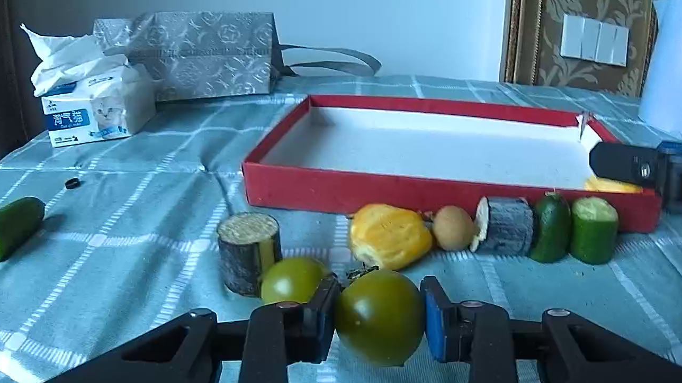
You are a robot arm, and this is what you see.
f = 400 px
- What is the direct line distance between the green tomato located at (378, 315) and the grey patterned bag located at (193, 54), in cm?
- 50.1 cm.
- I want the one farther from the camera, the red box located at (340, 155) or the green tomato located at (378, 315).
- The red box.
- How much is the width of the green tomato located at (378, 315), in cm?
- 3.1 cm.
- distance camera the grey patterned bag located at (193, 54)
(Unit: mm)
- 485 mm.
